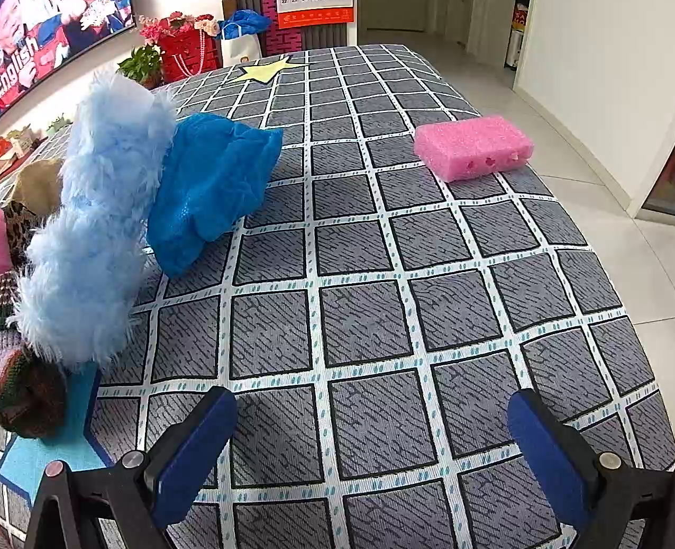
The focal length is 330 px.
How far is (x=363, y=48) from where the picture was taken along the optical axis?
42.1 centimetres

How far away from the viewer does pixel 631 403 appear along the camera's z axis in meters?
0.09

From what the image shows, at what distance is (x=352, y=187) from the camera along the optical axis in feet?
0.60

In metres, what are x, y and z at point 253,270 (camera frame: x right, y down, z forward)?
(-0.040, -0.002, 0.150)

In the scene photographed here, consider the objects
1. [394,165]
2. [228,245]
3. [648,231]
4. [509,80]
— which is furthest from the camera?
[509,80]

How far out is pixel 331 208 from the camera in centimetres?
17.4

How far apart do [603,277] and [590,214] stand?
119.9 cm

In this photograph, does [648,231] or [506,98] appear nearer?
[648,231]

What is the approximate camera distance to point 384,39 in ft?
9.28

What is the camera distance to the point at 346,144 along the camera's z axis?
0.22 m

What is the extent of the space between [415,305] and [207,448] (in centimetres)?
9.5

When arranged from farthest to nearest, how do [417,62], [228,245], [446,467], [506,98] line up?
[506,98]
[417,62]
[228,245]
[446,467]

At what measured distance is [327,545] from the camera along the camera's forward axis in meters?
0.08

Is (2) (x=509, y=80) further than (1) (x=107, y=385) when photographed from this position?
Yes

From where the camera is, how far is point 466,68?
83.50 inches

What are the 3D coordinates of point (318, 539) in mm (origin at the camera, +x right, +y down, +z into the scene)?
(-9, 82, 78)

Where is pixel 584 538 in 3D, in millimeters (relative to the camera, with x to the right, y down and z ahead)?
(45, 49, 32)

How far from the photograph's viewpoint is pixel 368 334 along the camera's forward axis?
124 millimetres

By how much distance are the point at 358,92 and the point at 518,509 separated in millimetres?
339

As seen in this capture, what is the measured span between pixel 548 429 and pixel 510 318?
0.06 metres

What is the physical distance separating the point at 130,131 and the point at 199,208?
0.154 ft

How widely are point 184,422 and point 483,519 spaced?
0.10 meters

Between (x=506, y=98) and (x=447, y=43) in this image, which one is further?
(x=447, y=43)
